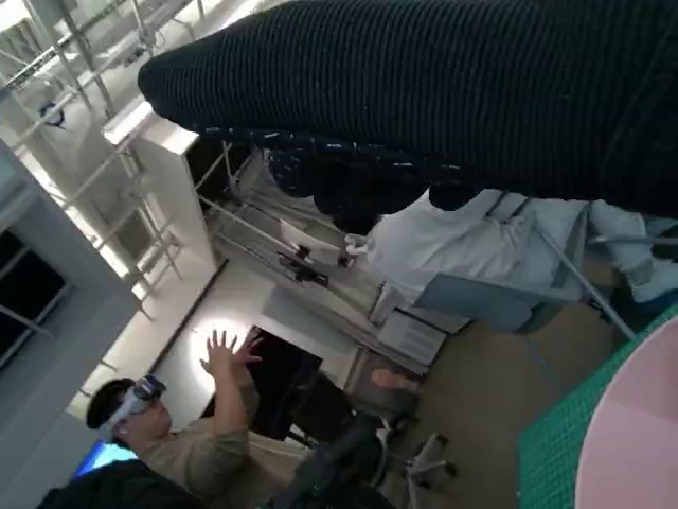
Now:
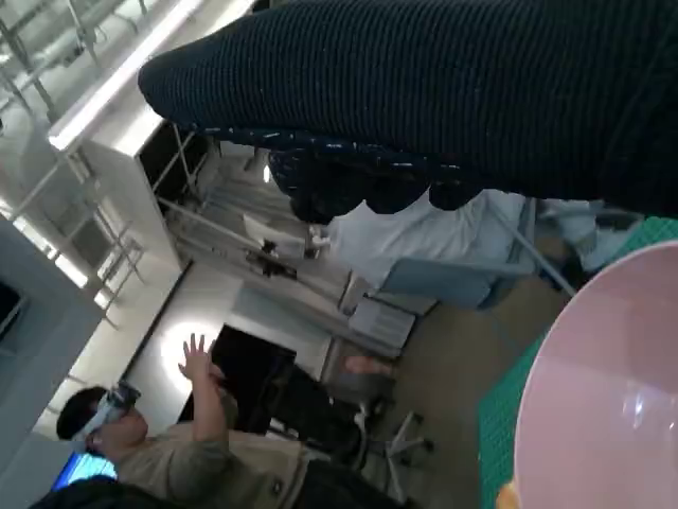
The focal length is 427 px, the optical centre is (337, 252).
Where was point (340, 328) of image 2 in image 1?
[368, 339]
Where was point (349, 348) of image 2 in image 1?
[375, 360]
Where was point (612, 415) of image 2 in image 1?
out of view
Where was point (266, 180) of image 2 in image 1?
hidden
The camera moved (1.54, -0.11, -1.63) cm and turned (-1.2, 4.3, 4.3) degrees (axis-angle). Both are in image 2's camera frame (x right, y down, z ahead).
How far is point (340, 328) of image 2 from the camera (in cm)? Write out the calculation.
Same point in image 1: (368, 339)
Lens distortion: small
With the camera's turn undone = (368, 339) rotated by (1.2, -4.3, -4.3) degrees = (342, 328)
Shift in x = 342 − 340 = 2 px, too small to triangulate
Depth by eye ≈ 423.7 cm
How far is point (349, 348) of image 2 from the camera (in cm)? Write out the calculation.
Same point in image 1: (375, 360)
Lens distortion: small
With the camera's turn undone = (375, 360) rotated by (1.2, -4.3, -4.3) degrees = (350, 348)
Shift in x = 350 − 349 = 1 px, too small to triangulate
Depth by eye ≈ 424.5 cm
